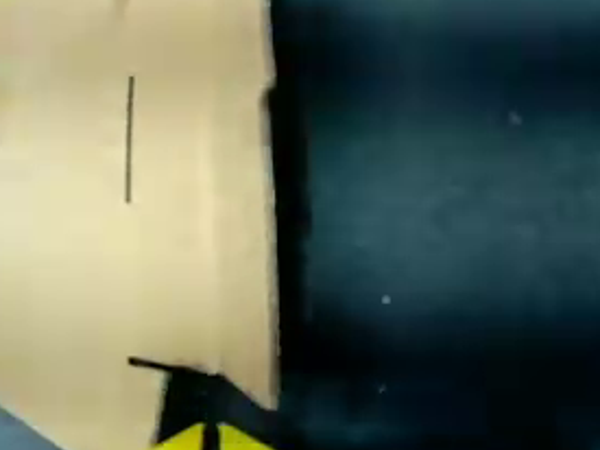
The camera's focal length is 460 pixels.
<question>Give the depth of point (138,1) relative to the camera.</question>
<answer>I'd estimate 0.142 metres.</answer>
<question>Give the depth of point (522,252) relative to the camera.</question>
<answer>I'd estimate 0.070 metres.</answer>
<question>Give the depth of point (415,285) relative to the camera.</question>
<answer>I'd estimate 0.081 metres.</answer>
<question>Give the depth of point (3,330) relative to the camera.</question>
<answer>I'd estimate 0.201 metres.</answer>
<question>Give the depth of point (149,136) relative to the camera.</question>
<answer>I'd estimate 0.129 metres.</answer>
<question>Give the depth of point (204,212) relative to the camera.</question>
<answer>I'd estimate 0.112 metres.</answer>
